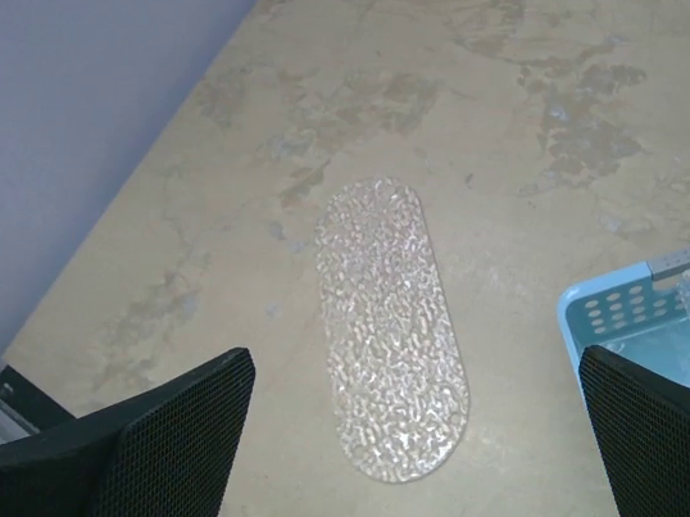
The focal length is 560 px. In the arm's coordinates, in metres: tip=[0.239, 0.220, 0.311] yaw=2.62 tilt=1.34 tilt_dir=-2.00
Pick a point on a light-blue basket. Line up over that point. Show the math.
Light-blue basket: at (617, 308)
Going straight down, the gripper lands at: (582, 492)
Gap right in the image ≈ 0.049 m
Gap up in the image ≈ 0.105 m
Image right, in the arm's axes = (cos(yaw), sin(yaw)) = (cos(2.62), sin(2.62)) = (-0.867, 0.498)
Image up, in the arm's axes = (-sin(yaw), cos(yaw)) = (-0.498, -0.867)
Move = gap right × image right + gap up × image up = 0.049 × (-0.867, 0.498) + 0.105 × (-0.498, -0.867) = (-0.095, -0.067) m
Target = tip + move = (0.239, 0.220) + (-0.095, -0.067) = (0.144, 0.153) m
Distance to move = √((-0.095)² + (-0.067)²) = 0.116 m
Lined up before the move (within 0.02 m)? 0.116 ≥ 0.02, so no
